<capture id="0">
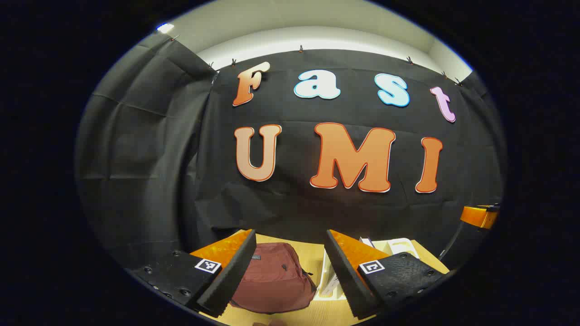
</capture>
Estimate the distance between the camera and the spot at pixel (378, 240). About 23.5 in.
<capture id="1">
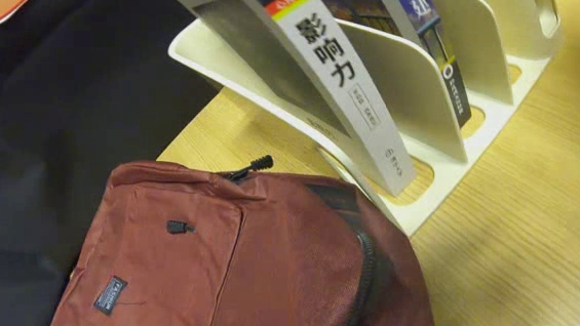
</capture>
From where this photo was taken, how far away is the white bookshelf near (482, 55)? About 9.0 in.
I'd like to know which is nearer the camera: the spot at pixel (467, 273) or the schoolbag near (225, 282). The spot at pixel (467, 273).
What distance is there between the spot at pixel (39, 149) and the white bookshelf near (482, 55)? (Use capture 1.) About 23.2 in.
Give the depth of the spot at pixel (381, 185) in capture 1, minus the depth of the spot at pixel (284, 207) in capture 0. -17.0 in.
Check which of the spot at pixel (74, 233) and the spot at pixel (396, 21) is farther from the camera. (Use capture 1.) The spot at pixel (74, 233).
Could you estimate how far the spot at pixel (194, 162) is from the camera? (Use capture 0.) About 30.2 in.
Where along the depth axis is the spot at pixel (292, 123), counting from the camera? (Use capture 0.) About 25.4 in.
